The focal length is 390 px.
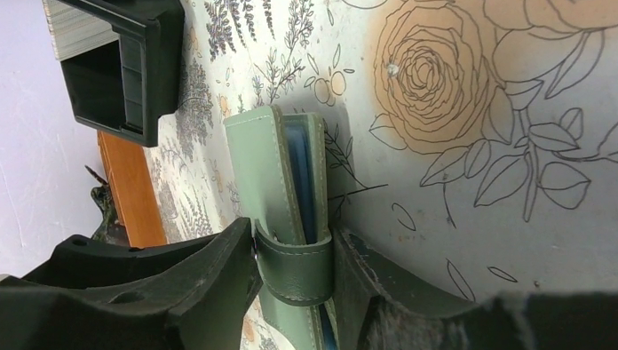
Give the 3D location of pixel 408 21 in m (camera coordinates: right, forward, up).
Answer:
(0.026, 0.101, 0.040)

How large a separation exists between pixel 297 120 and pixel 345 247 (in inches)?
2.09

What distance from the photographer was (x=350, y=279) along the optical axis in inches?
3.86

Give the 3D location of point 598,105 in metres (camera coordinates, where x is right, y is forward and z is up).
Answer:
(0.051, 0.070, 0.012)

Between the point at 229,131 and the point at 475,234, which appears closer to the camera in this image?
the point at 475,234

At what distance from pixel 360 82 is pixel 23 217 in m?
0.767

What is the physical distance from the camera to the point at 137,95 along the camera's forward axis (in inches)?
10.65

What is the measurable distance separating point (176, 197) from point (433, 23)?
0.371 m

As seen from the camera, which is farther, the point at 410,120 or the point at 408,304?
the point at 410,120

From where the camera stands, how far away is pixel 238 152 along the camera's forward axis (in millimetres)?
177

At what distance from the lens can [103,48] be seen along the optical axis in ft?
1.122

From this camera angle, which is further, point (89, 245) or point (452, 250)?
point (89, 245)

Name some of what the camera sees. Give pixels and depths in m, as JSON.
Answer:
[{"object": "closing strap", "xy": [294, 274], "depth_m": 0.140}, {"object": "card holder", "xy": [267, 168], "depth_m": 0.147}]

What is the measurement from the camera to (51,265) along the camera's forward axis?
0.654ft

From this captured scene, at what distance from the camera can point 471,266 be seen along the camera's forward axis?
3.98 inches

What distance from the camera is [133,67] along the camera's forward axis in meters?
0.252

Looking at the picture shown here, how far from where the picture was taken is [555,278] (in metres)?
0.083

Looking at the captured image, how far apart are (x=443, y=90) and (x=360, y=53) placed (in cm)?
3.3
